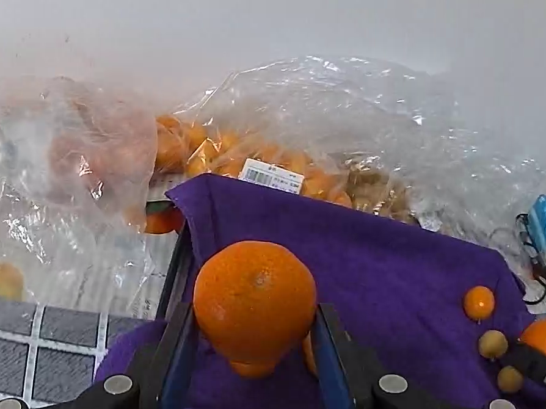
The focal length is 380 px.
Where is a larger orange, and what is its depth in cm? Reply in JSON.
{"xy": [254, 296], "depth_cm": 10.4}
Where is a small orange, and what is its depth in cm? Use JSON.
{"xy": [543, 334], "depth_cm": 18.2}
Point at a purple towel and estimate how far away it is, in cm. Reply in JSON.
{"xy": [394, 279], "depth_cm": 31.8}
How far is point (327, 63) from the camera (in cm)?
32.2
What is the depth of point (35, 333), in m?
0.193
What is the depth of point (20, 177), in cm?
23.5
